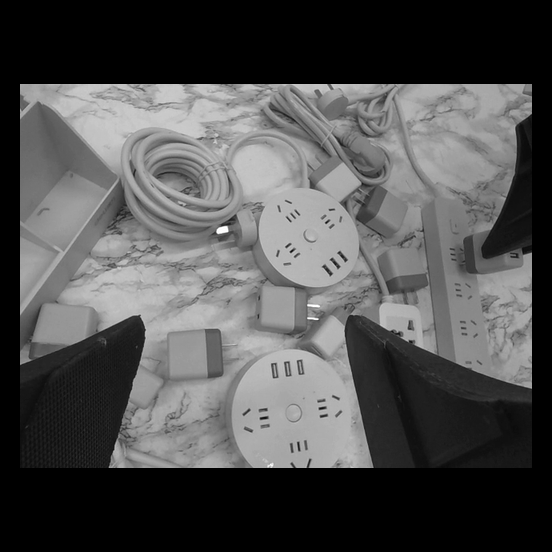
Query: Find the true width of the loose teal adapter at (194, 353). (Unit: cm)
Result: Roughly 4.5 cm.
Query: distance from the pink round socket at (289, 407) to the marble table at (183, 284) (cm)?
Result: Roughly 14.7 cm.
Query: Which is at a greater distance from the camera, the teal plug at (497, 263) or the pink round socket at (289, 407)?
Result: The teal plug.
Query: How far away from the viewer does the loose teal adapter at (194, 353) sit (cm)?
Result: Roughly 28.8 cm.
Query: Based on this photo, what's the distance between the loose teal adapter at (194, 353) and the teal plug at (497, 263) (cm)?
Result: Roughly 30.4 cm.
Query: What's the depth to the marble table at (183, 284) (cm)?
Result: Roughly 32.9 cm.
